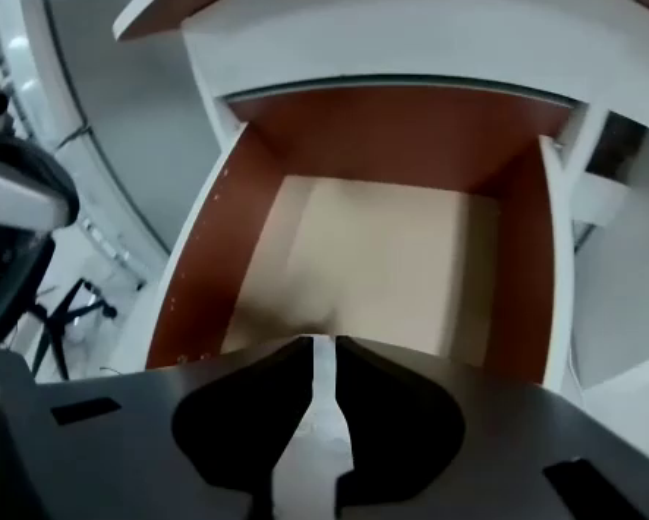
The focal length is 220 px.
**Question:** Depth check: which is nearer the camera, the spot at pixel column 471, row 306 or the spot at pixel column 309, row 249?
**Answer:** the spot at pixel column 471, row 306

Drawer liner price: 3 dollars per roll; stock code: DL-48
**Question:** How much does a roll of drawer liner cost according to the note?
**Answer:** A roll of drawer liner costs 3 dollars.

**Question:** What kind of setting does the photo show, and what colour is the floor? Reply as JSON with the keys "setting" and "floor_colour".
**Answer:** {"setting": "indoor room", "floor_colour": "white"}

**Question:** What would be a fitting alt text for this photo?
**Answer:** A wrist camera's view looking down into an open, empty drawer with reddish-brown sides and a pale bottom.

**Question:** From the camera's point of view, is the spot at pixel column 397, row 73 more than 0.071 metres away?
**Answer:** yes

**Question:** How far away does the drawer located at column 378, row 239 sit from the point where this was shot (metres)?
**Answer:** 0.228 metres

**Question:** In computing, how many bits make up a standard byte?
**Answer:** A standard byte is made up of eight bits.

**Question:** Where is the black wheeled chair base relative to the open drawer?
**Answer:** The black wheeled chair base is on the floor to the left of the open drawer.

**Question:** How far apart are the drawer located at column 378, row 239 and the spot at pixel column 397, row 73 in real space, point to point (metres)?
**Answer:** 0.154 metres

